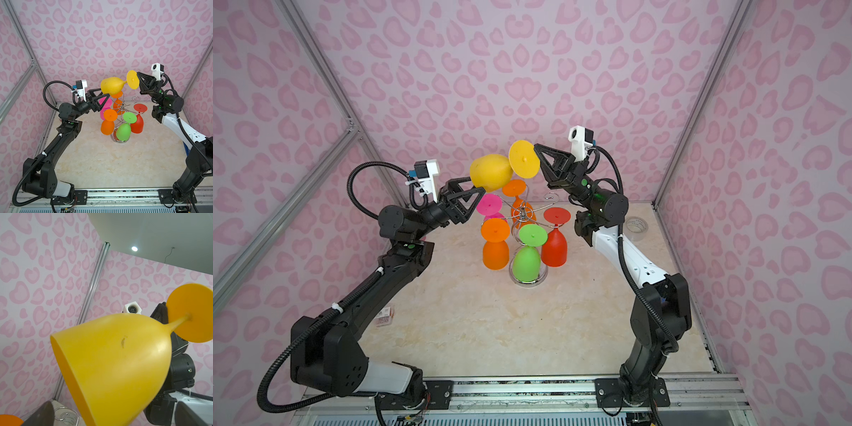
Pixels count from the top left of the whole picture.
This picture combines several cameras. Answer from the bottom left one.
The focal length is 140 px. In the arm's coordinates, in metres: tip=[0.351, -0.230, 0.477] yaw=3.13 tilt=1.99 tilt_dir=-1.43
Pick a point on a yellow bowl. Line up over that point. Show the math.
Yellow bowl: at (117, 367)
Where the gripper would land: (111, 410)
Gap right in the image ≈ -0.006 m, ignoring height (the point only appears right of the landing spot because of the viewpoint)
Gap up in the image ≈ -0.003 m
Image right, in the arm's axes = (cos(yaw), sin(yaw)) = (cos(3.13), sin(3.13)) = (-1.000, 0.012)
Image up, in the arm's axes = (-sin(yaw), cos(yaw)) = (-0.012, -1.000)
Move = gap right × image right + gap up × image up = -0.006 × (-1.000, 0.012) + (-0.003) × (-0.012, -1.000) = (0.006, 0.003) m
New position = tip + move = (0.351, -0.230) + (0.006, 0.003) = (0.357, -0.227) m
Length of the move = √(0.006² + 0.003²) = 0.007 m
Lined up to begin with (within 0.02 m)? 0.007 < 0.02, so yes
